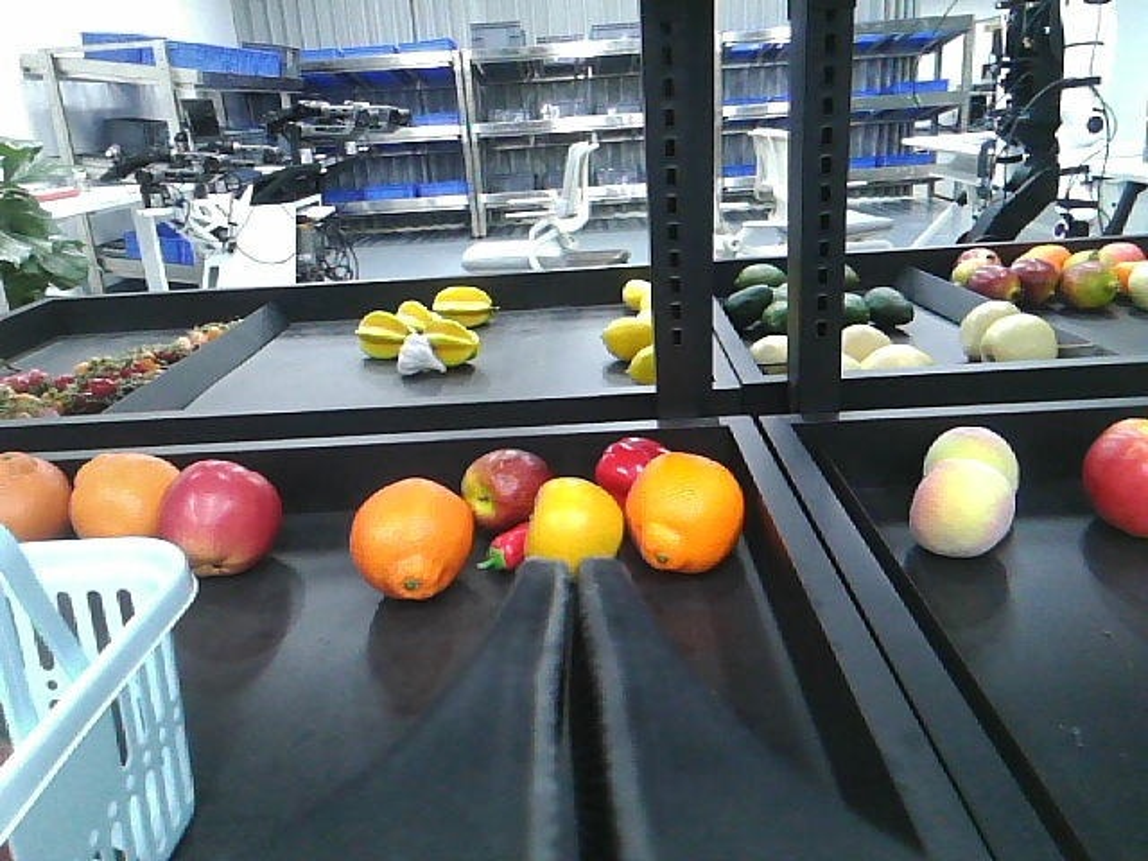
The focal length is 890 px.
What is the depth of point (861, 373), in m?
0.920
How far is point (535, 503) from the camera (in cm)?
69.6
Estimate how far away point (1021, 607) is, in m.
0.627
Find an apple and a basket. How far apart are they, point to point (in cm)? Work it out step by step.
Apple: pixel (221, 510), depth ≈ 70.8 cm
Basket: pixel (97, 772), depth ≈ 37.3 cm
Offset across the image ≈ 10.7 cm
Depth offset = 70.8 - 37.3 = 33.5 cm
Total distance = sqrt(offset across the image^2 + depth offset^2) = sqrt(10.7^2 + 33.5^2) = 35.2 cm
